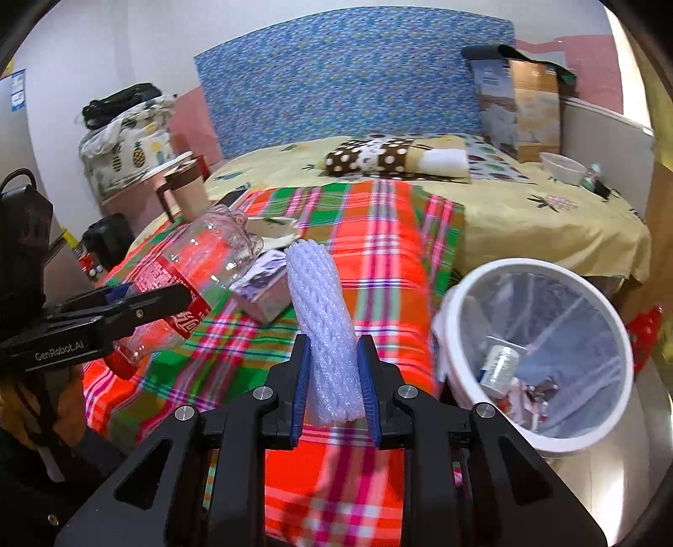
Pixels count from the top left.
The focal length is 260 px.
Which one is less deep in the scene, pixel (336, 186) or pixel (335, 289)?
pixel (335, 289)
Which one is less deep in the scene, pixel (292, 86) or pixel (132, 273)?
pixel (132, 273)
Which one is less deep in the scene, pixel (264, 370) or pixel (264, 117)?
pixel (264, 370)
